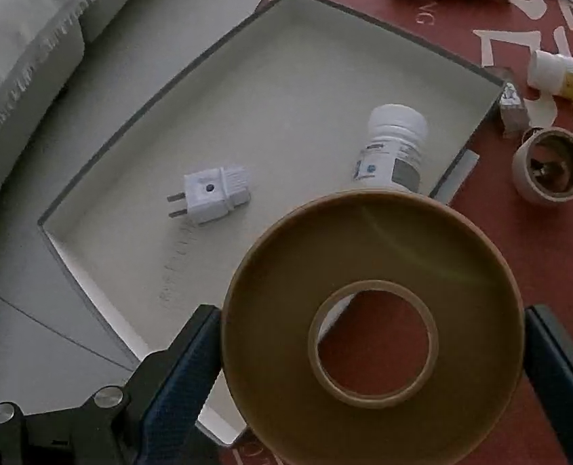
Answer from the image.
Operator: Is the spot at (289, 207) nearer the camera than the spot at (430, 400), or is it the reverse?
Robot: the spot at (430, 400)
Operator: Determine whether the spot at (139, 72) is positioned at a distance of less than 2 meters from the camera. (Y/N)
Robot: Y
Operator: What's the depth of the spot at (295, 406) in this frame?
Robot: 0.103 meters
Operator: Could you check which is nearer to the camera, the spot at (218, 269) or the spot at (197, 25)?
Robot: the spot at (218, 269)
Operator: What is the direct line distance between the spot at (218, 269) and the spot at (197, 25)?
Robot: 1.041 meters
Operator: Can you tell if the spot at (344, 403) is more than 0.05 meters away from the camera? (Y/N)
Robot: Y
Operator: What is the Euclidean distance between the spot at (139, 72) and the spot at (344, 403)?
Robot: 1.119 meters
